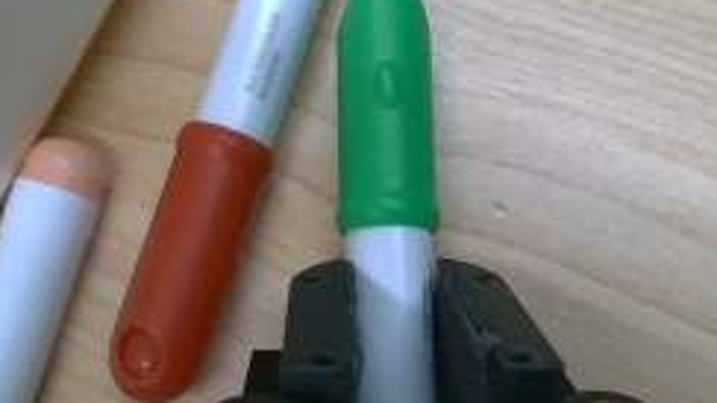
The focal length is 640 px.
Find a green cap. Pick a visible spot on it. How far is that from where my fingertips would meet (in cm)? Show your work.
Where the fingertips would meet: pixel (387, 305), depth ≈ 11.2 cm
Green cap: pixel (386, 198), depth ≈ 8.6 cm
Ahead = object depth - fingertip depth = 8.6 - 11.2 = -2.6 cm
Right of the fingertips ≈ -0.2 cm
Down from the fingertips ≈ -1.6 cm
Straight-line distance = sqrt(ahead^2 + right^2 + down^2) = sqrt((-2.6)^2 + (-0.2)^2 + (-1.6)^2) = 3.1 cm
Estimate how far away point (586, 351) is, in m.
0.108
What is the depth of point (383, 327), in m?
0.086
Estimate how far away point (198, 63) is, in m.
0.125
